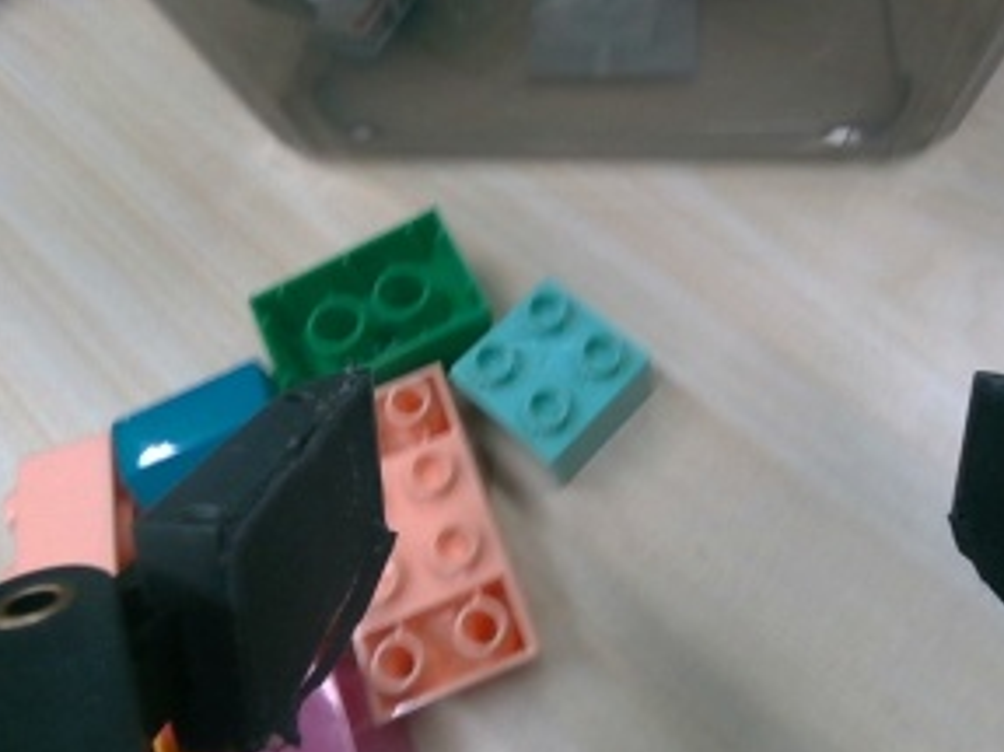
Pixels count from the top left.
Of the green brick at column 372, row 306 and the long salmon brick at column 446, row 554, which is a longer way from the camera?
green brick

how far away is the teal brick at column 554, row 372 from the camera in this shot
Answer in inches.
6.4

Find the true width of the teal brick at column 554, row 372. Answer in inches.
1.3

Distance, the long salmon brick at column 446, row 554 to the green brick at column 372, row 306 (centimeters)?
6.4

